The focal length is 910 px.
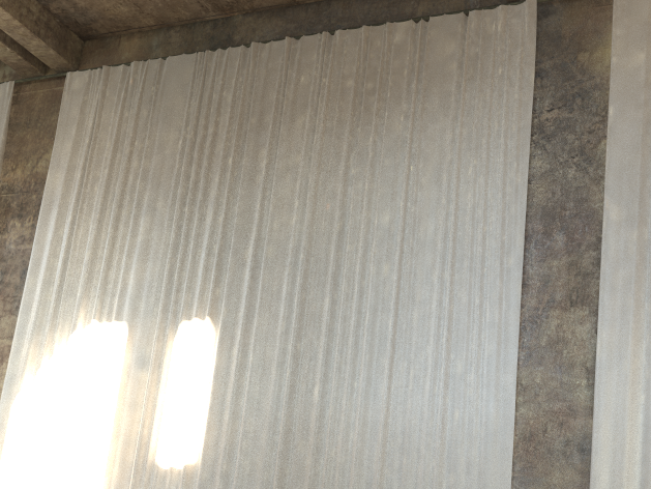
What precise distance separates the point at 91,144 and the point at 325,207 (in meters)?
4.35

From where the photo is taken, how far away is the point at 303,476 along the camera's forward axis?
435 inches

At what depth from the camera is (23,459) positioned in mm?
12930

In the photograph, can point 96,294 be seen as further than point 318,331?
Yes

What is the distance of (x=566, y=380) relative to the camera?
1025 cm

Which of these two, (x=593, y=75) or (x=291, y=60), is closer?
(x=593, y=75)

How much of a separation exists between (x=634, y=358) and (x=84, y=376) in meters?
7.56

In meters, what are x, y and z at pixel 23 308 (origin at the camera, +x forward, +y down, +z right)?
(14.03, 0.98, -4.53)

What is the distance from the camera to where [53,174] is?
1479cm

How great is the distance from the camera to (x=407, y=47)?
1278cm

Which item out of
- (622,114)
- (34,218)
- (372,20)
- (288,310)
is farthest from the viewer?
(34,218)

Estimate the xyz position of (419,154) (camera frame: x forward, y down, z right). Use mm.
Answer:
(12046, -1153, 1235)

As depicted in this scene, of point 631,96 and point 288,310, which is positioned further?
point 288,310

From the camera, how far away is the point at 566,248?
10.9 meters

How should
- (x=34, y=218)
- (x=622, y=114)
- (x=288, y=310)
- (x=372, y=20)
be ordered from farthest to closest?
(x=34, y=218)
(x=372, y=20)
(x=288, y=310)
(x=622, y=114)

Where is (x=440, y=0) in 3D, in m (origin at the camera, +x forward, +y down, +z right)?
(13.04, -3.34, 1.61)

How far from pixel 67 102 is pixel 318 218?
5.23 metres

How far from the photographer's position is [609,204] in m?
10.7

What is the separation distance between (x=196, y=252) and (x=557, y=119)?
5.24m

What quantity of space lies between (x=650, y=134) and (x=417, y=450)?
4.67 metres

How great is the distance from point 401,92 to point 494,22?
152 cm

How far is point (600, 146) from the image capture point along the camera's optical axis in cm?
1118

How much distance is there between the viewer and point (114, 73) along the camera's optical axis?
15021 millimetres
